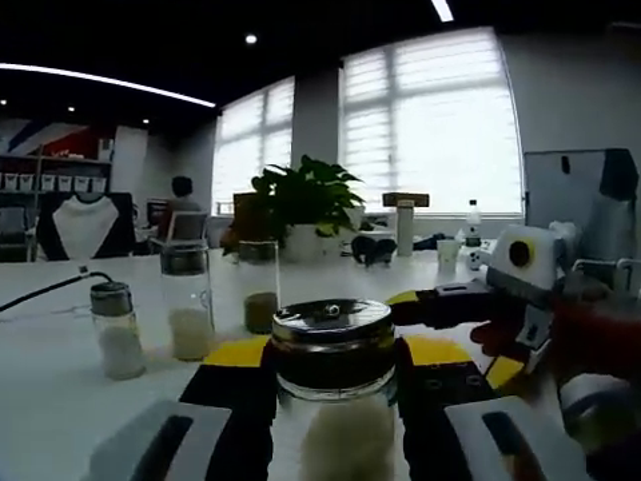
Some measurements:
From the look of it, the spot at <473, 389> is 6.1 cm from the camera.
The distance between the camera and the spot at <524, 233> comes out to 19.4 cm.
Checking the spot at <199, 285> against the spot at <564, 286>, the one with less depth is the spot at <564, 286>.
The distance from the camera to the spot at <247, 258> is 34.7 cm.
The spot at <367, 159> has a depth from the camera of 257.3 cm.
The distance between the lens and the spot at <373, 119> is 250.2 cm.
